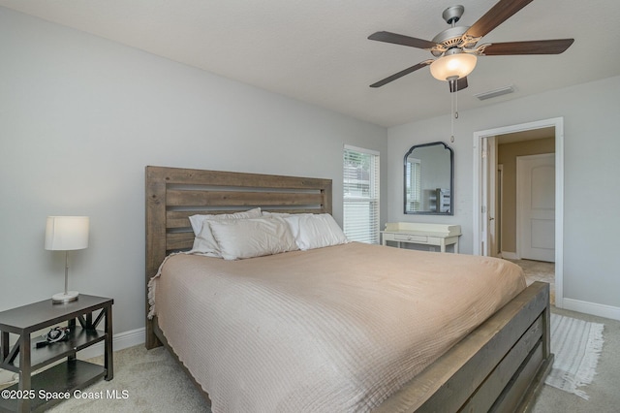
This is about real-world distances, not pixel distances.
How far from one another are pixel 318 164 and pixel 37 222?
2.81m

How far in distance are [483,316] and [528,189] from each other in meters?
5.77

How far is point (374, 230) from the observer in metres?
4.72

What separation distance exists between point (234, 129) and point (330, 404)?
2.76 metres

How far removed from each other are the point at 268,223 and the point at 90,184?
1.42 meters

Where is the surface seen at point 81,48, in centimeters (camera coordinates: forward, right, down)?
(217, -173, -120)

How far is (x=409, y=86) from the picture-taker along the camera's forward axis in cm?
317

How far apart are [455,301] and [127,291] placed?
2453 millimetres

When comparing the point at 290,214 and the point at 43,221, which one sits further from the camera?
the point at 290,214

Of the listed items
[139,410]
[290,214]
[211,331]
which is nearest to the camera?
[211,331]

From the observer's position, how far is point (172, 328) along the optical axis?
1.82 meters

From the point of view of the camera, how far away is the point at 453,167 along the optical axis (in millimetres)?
4164

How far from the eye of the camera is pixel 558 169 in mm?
3311

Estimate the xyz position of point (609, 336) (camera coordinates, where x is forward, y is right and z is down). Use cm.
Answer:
(255, 267, 116)

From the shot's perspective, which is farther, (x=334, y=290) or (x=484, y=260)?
(x=484, y=260)

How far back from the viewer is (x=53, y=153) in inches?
80.9

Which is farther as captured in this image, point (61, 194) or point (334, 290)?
point (61, 194)

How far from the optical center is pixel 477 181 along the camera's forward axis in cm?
394

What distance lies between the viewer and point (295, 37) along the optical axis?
223cm

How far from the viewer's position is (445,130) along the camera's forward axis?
425 cm

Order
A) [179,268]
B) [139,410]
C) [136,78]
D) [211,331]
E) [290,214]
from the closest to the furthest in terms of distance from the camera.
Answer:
1. [211,331]
2. [139,410]
3. [179,268]
4. [136,78]
5. [290,214]

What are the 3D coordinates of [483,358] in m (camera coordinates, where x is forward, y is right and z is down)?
(1.18, 0.72, 0.63)

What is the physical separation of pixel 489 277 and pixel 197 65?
2942 mm
